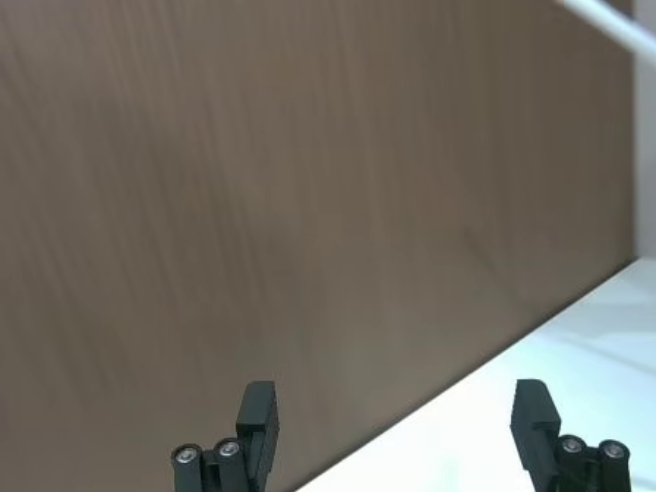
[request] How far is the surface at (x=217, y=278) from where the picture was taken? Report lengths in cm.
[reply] Approx. 39.2 cm
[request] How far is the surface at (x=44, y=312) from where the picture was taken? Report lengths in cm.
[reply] Approx. 33.1 cm
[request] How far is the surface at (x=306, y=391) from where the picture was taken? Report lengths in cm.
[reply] Approx. 45.0 cm
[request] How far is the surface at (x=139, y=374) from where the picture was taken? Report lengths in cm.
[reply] Approx. 36.8 cm
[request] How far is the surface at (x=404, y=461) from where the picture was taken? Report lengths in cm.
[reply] Approx. 45.8 cm
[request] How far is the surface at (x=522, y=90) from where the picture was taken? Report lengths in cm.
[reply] Approx. 55.9 cm
